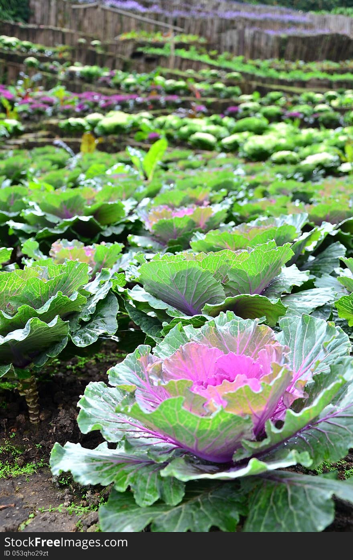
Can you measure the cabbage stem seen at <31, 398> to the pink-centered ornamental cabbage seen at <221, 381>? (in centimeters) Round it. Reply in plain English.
The cabbage stem seen at <31, 398> and the pink-centered ornamental cabbage seen at <221, 381> sit about 35 centimeters from each other.
